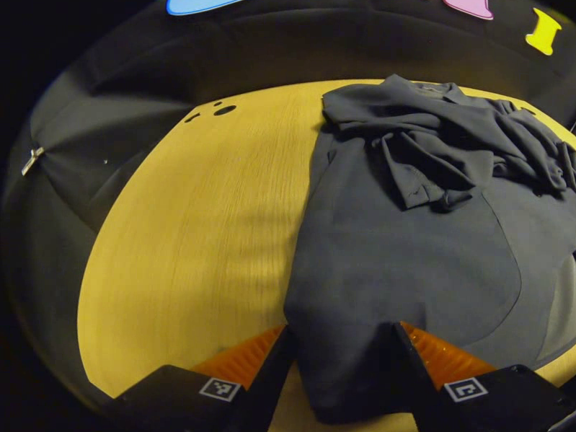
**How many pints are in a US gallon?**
Eight pints

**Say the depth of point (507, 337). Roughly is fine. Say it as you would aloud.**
nine centimetres

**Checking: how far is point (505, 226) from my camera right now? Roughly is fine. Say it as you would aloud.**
fifteen centimetres

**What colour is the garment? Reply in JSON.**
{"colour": "dark grey"}

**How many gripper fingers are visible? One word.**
Two

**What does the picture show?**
A gripper with two orange-padded fingers is over a dark grey garment lying partly bunched up on a yellowish wooden table.

